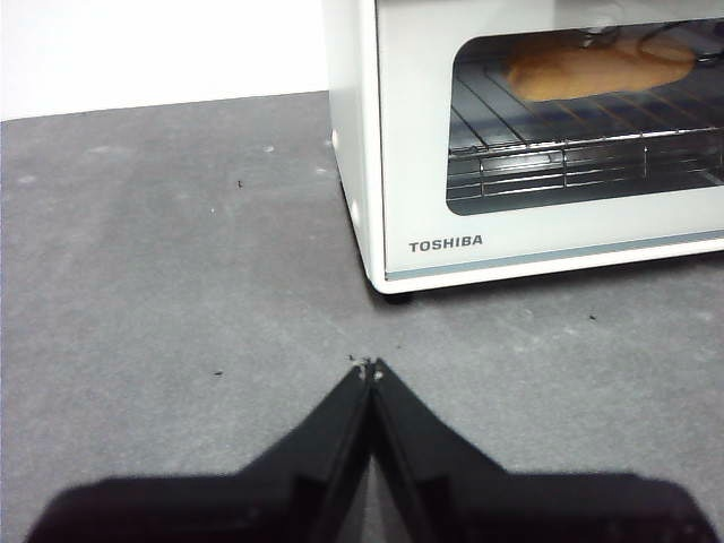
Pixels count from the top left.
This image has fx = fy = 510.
Prompt: Depth to the spot at pixel column 476, row 243, please.
A) 52.1 centimeters
B) 28.9 centimeters
Response: B)

Prompt: distance from camera to the spot at pixel column 153, row 244?
A) 39.5 centimeters
B) 25.4 centimeters
C) 95.2 centimeters
D) 61.3 centimeters
Response: A)

Prompt: Order the spot at pixel column 197, row 34 and the spot at pixel column 32, row 316 by distance to the camera: which is closest?
A) the spot at pixel column 32, row 316
B) the spot at pixel column 197, row 34
Response: A)

Prompt: the spot at pixel column 265, row 70 further than 200 centimeters from cam
A) Yes
B) No
Response: B)

